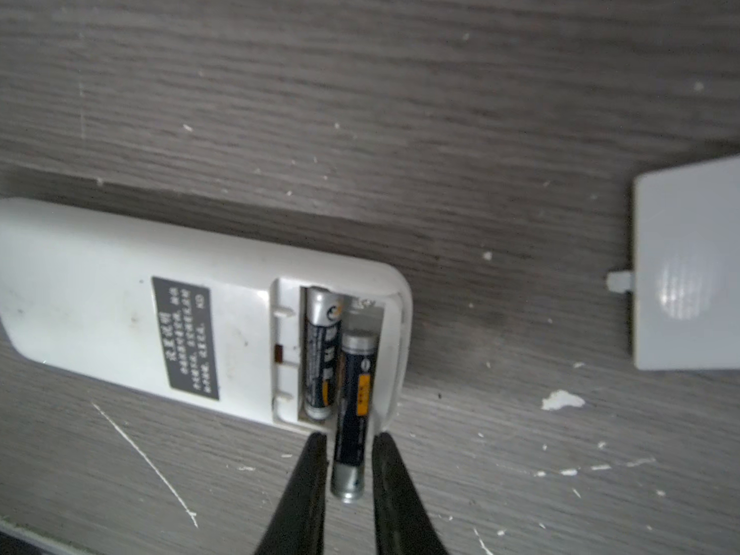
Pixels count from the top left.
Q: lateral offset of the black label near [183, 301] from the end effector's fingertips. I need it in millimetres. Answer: left 44 mm
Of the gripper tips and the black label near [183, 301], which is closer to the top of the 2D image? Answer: the black label near [183, 301]
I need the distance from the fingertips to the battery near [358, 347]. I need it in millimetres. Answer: around 29 mm
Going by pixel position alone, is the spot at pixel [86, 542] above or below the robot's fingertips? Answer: below
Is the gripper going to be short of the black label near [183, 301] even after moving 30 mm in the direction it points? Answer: no
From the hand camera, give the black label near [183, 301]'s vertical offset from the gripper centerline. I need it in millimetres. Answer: up 37 mm
